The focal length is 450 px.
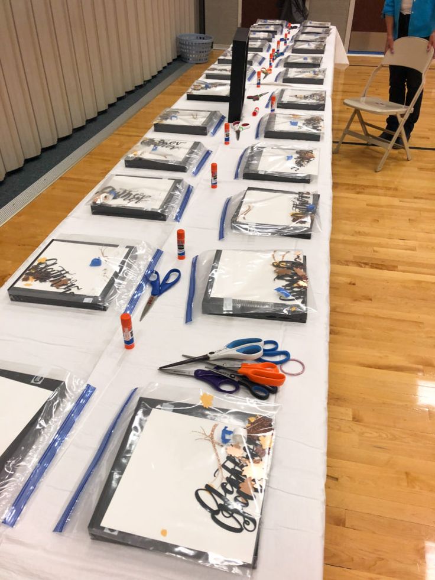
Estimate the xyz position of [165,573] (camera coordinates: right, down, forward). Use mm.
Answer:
(-74, 401, 629)

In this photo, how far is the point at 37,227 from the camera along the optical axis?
2582 mm

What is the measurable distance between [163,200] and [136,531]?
1.02m

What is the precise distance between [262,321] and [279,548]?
1.59 ft

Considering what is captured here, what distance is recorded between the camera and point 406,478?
1.41 meters

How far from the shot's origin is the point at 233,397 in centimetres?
86

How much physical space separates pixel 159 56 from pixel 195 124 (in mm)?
3901

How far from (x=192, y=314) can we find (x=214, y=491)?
1.46 ft

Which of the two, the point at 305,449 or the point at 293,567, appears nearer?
the point at 293,567

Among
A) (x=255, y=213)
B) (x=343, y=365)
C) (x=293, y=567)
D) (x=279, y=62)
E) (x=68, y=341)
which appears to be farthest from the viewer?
(x=279, y=62)

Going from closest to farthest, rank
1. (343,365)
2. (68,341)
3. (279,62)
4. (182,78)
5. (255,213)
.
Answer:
(68,341) → (255,213) → (343,365) → (279,62) → (182,78)

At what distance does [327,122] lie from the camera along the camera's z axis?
212cm

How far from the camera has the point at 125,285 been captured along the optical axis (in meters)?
1.12

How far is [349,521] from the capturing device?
131 centimetres

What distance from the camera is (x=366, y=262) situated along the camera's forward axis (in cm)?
234

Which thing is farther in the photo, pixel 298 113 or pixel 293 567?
pixel 298 113

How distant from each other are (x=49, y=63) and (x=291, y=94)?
1.96m

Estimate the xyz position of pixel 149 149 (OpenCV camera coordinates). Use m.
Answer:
(-0.28, -0.57, 1.80)

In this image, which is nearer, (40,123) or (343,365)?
(343,365)

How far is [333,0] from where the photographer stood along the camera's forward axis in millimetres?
6020

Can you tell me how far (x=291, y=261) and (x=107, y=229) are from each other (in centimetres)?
57

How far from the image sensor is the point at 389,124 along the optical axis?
141 inches

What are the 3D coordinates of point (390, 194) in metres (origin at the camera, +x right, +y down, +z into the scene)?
(1.15, -0.63, 2.96)
